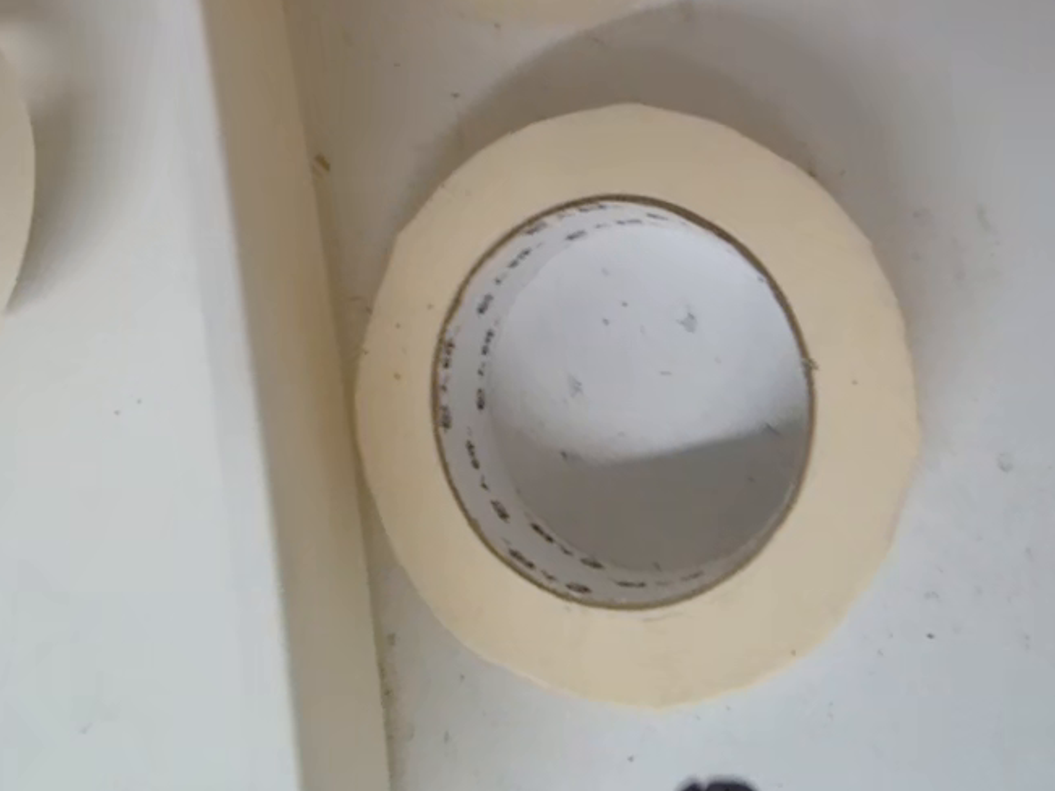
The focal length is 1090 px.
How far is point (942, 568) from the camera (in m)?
0.234
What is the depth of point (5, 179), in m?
0.303
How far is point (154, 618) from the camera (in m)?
0.299
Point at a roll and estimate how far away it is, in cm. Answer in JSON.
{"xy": [634, 352], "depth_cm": 26.3}
